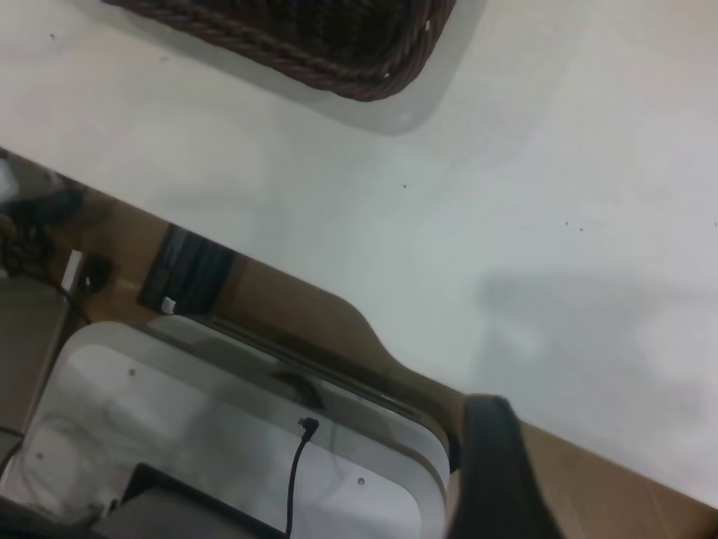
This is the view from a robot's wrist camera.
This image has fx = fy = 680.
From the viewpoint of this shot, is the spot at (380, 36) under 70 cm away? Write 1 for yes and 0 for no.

1

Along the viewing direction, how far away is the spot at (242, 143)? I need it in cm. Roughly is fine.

47 cm.

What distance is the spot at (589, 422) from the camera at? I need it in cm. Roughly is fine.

43 cm.

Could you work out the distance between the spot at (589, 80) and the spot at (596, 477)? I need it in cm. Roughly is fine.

94 cm.

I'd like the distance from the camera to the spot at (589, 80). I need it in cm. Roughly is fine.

43 cm.

